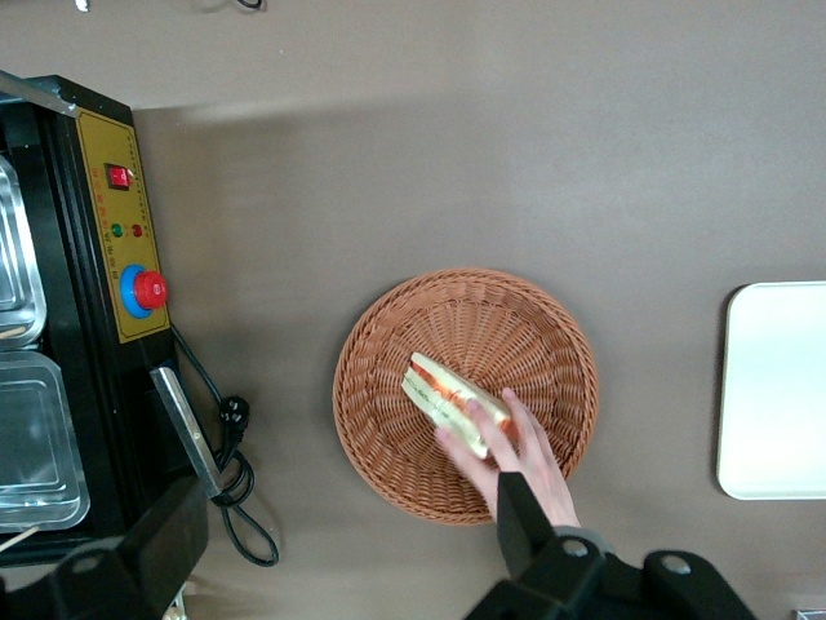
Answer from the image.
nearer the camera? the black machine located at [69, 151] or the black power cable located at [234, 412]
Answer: the black machine
